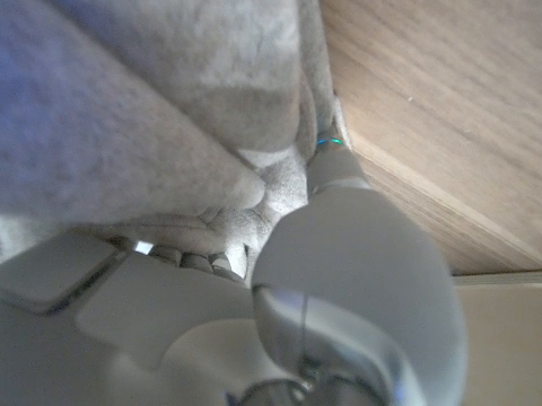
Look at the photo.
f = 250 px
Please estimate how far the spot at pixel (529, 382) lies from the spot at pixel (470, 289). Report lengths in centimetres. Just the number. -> 7.8
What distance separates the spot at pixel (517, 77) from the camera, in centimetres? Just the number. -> 12.9
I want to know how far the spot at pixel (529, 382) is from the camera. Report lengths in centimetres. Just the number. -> 18.7
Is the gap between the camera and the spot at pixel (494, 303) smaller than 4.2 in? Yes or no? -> no
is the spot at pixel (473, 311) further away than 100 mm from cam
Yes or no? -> yes
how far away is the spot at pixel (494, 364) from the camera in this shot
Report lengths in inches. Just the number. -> 8.2
